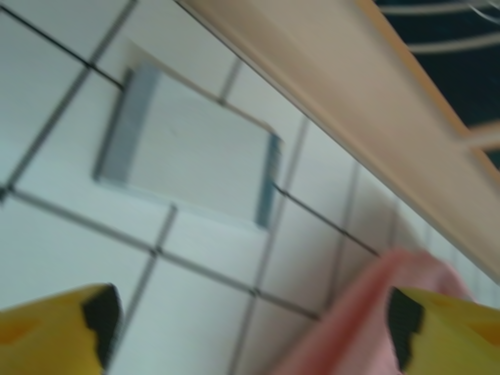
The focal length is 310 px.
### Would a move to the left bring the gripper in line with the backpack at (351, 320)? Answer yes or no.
no

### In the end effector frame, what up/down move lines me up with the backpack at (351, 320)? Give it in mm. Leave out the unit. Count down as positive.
168

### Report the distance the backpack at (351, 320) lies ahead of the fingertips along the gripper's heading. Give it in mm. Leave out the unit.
137

